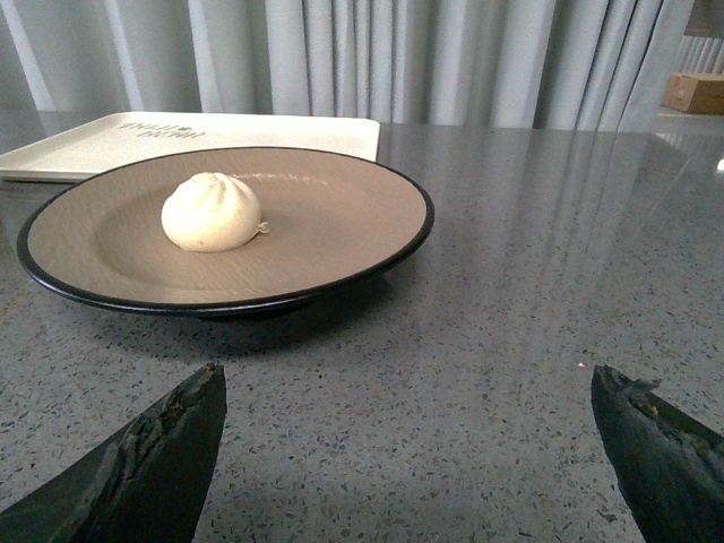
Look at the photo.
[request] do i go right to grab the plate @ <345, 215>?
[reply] nope
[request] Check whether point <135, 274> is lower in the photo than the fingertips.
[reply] nope
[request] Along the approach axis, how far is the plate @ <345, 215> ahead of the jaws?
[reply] around 0.206 metres
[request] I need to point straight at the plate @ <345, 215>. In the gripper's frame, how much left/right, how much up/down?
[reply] left by 0.020 metres and down by 0.046 metres
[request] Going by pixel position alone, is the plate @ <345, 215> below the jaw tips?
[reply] nope
